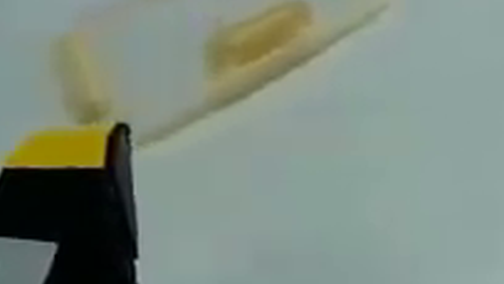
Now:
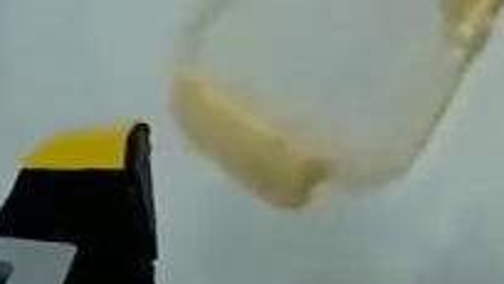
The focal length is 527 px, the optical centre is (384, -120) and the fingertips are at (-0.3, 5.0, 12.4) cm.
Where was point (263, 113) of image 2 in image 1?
[104, 85]
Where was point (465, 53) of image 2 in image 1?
[224, 93]
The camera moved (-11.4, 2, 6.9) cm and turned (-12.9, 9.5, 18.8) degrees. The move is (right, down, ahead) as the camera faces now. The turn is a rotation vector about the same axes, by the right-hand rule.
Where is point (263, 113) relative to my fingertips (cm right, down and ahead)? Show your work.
Match in image 1: (104, 85)
Lens distortion: too large to triangulate
Depth ≈ 17.1 cm
Right of the camera ≈ -4.3 cm
Down from the camera ≈ 8.3 cm
Offset = (right, down, depth) − fingertips = (-4.3, 8.3, 17.1) − (-0.3, 5.0, 12.4) = (-4.0, 3.3, 4.7) cm
Would closing now pinch that exact spot? no
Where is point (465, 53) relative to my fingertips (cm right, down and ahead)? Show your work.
Match in image 1: (224, 93)
Lens distortion: significant, but it mostly cancels in the depth
With the camera's turn undone = (224, 93) rotated by (12.9, -9.5, -18.8) degrees = (199, 26)
Shift in x = 199 − 465 = -266 px
Pixels from centre = 199 − 384 = -185 px
Depth = (focal length × move right − pixels from centre × move ahead) / shift = (527 × (-11.4) − (-185) × 6.9) / (-266) = (-6007.8 − (-1276.5)) / (-266) = -4731.3 / (-266) = 17.8 cm
Right of the camera ≈ 2.9 cm
Down from the camera ≈ 6.1 cm
Offset = (right, down, depth) − fingertips = (2.9, 6.1, 17.8) − (-0.3, 5.0, 12.4) = (3.2, 1.1, 5.4) cm
Would closing now pinch that exact spot? no
